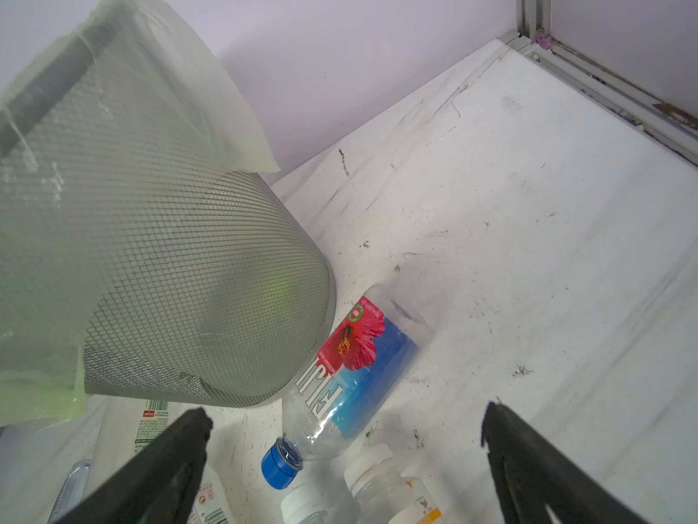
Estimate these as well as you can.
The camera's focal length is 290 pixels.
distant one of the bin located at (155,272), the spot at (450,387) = the spot at (450,387)
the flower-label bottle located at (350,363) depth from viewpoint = 237 mm
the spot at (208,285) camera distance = 204 mm
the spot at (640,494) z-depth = 183 mm
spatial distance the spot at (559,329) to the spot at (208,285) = 270 mm
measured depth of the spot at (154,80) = 151 mm
